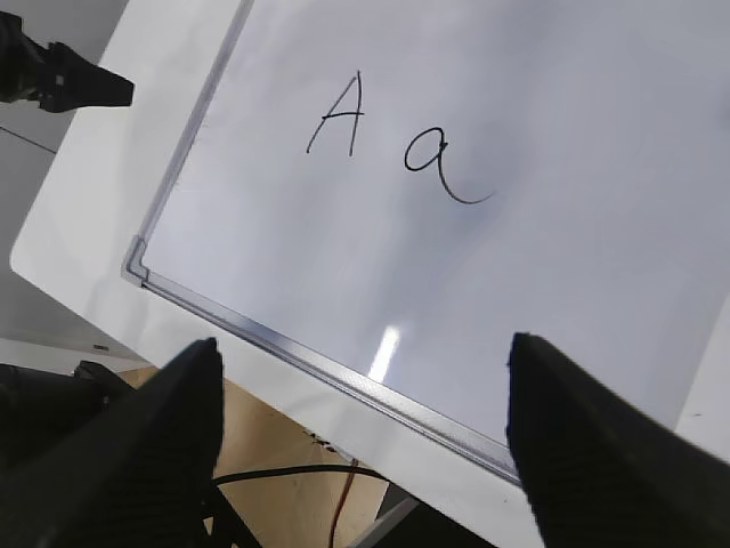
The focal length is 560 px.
which one closer to camera, pixel (252,343) or pixel (249,435)?
[A] pixel (249,435) [B] pixel (252,343)
[B]

For this image, determine the depth of pixel (301,198).
[A] 19.9 inches [B] 29.4 inches
[A]

What distance is pixel (199,441) from the camera at?
[A] 13.2 inches [B] 4.2 inches [C] 23.4 inches [D] 7.4 inches
[B]

From where this photo was taken, how far away is pixel (205,428)?
[A] 8.2 inches [B] 4.3 inches
[B]

How far away does pixel (191,206) sit from the point where this was shot?
[A] 23.3 inches [B] 15.5 inches [C] 34.8 inches
[A]

Where along the depth axis is pixel (405,360), counting from the camera?
[A] 5.5 inches [B] 7.9 inches [C] 11.1 inches [D] 15.8 inches
[D]

Now find how far pixel (191,206) is from pixel (199,441).
[A] 44.4 inches [B] 20.3 inches [C] 97.0 inches
[B]

